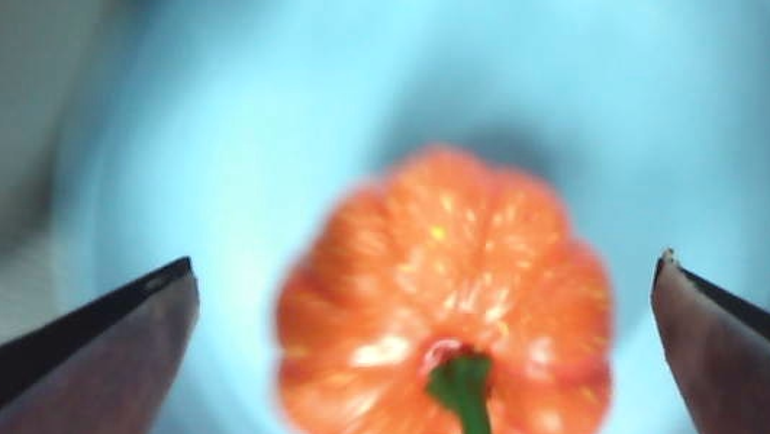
Relative to the gripper, the plate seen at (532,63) is on the right.
The sideways correction needed to align the end effector with the pumpkin is 0.3 centimetres to the right.
Along where the gripper points, the separation between its tips and the plate is 6.9 centimetres.
From the lens, the pumpkin is about 13.4 centimetres away.
